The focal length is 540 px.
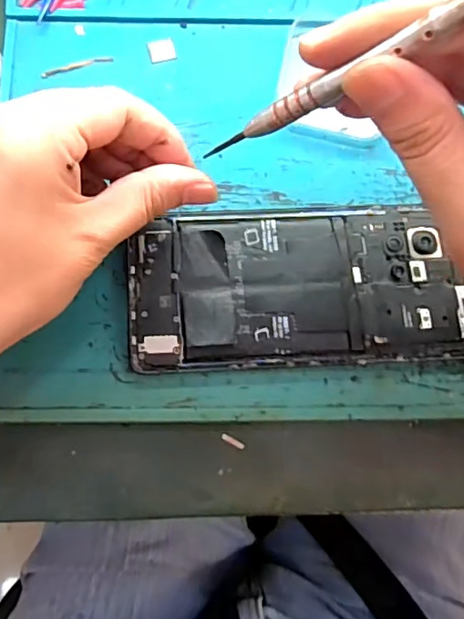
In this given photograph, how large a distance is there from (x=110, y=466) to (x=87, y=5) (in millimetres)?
235

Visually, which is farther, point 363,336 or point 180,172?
point 363,336

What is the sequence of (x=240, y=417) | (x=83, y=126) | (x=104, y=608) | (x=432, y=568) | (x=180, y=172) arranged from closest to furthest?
1. (x=83, y=126)
2. (x=180, y=172)
3. (x=240, y=417)
4. (x=104, y=608)
5. (x=432, y=568)

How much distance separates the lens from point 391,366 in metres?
0.269

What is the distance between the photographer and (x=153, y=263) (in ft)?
0.816

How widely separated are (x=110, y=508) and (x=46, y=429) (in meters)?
0.043

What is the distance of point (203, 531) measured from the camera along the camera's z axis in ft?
1.508

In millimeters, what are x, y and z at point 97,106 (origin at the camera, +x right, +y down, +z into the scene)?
(-46, -71, 174)

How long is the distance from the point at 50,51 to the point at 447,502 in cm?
28.7

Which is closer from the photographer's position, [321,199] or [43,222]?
[43,222]

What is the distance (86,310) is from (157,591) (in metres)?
0.268

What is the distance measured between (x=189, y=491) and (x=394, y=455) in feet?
0.304

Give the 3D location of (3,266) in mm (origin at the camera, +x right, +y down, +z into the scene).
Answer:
(-73, -14, 166)

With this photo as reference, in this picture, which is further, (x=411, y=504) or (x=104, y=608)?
(x=104, y=608)

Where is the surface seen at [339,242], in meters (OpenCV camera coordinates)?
(0.051, -0.034, 0.264)

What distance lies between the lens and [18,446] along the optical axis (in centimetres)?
24.1

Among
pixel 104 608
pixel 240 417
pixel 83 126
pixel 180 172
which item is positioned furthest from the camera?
pixel 104 608

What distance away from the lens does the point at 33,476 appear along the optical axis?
24.0cm

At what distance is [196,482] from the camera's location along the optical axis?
25.0 centimetres

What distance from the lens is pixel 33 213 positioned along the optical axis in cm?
16.7

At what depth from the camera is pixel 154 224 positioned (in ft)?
0.824

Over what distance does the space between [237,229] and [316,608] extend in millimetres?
352

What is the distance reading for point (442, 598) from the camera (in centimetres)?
49.7
